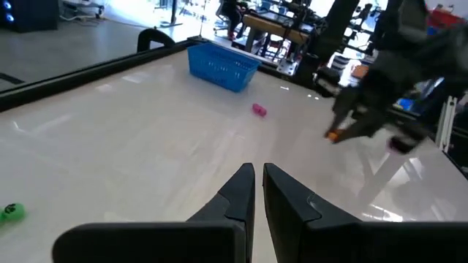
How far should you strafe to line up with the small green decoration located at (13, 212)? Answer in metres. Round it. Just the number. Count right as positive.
-0.20

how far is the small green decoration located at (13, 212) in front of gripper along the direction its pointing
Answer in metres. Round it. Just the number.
0.07

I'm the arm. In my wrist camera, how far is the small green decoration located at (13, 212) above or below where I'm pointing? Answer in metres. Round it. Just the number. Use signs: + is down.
0.07

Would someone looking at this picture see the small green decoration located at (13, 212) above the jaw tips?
no

